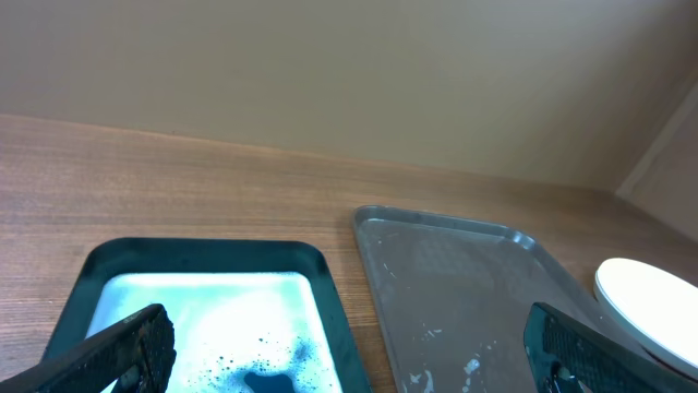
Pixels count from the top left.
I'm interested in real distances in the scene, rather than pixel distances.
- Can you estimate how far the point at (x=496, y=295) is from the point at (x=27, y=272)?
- 0.455 m
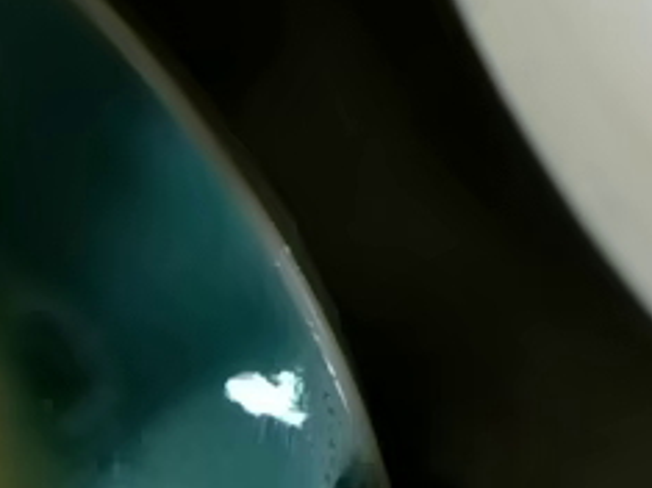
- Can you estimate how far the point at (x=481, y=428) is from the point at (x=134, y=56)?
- 0.054 m
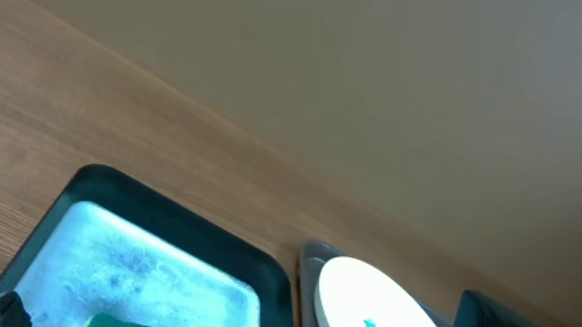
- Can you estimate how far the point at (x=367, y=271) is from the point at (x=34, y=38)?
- 0.457 m
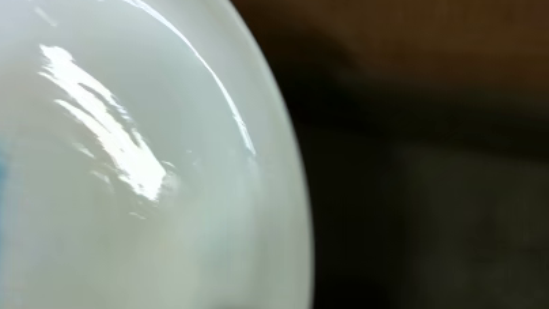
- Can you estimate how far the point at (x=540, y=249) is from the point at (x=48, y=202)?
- 0.148 m
